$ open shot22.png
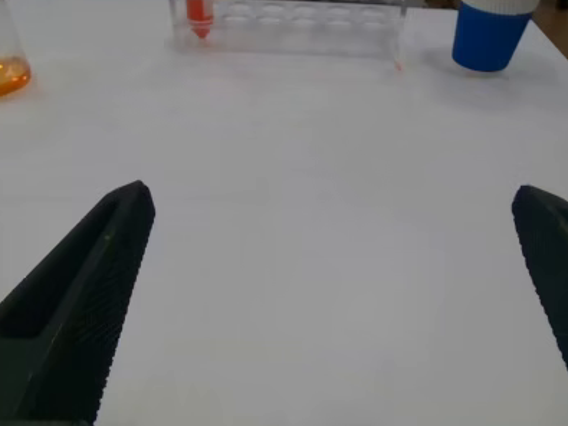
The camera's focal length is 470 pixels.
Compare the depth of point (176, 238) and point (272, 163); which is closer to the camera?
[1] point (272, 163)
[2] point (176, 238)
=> 2
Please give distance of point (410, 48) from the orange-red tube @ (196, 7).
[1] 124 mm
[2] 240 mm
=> 2
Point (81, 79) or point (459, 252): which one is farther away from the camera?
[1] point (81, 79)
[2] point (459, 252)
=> 1
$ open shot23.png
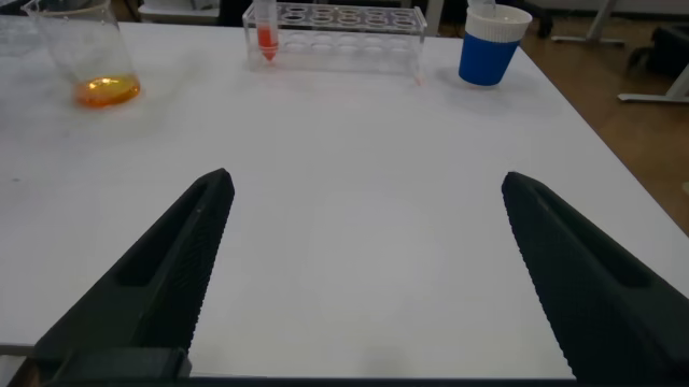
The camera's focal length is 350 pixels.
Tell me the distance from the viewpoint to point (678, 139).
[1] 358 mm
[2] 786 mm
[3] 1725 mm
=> 3
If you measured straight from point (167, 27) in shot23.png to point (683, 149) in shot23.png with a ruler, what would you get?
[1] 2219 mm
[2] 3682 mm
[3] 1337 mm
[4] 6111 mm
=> 1
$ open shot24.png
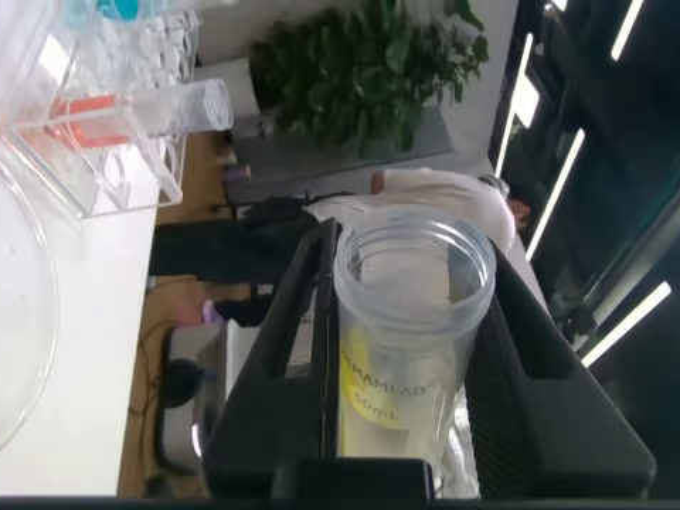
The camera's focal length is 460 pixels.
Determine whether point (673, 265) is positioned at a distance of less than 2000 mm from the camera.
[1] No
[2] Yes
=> 1
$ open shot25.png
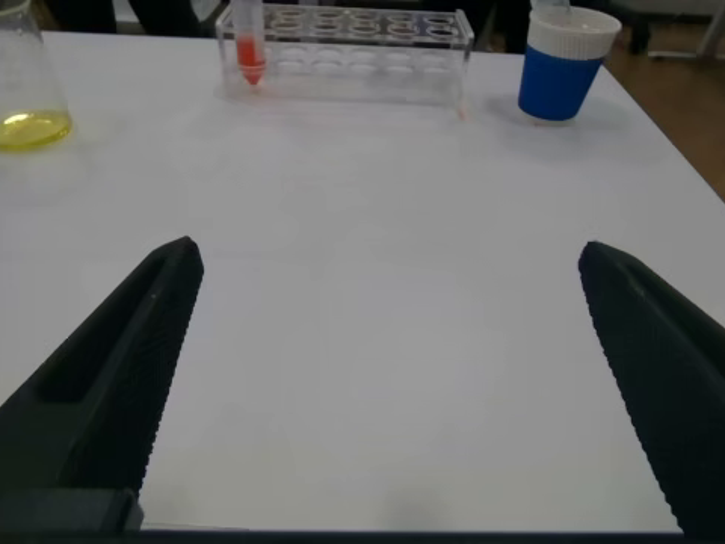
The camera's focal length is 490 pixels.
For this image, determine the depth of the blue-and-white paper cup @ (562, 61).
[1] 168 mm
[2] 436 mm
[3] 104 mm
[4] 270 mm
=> 2
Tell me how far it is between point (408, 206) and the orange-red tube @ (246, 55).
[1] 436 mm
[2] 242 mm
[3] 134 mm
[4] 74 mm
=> 2
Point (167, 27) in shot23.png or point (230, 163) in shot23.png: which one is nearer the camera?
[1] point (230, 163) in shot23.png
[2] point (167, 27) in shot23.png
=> 1
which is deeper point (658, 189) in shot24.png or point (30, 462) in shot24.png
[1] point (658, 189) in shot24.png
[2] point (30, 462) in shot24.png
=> 1
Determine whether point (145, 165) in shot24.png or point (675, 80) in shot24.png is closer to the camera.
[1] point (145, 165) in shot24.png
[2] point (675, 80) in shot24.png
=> 1
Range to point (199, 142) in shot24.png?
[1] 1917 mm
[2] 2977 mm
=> 2
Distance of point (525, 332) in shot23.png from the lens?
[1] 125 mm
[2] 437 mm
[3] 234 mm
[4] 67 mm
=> 3
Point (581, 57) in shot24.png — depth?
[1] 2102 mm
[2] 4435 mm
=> 2
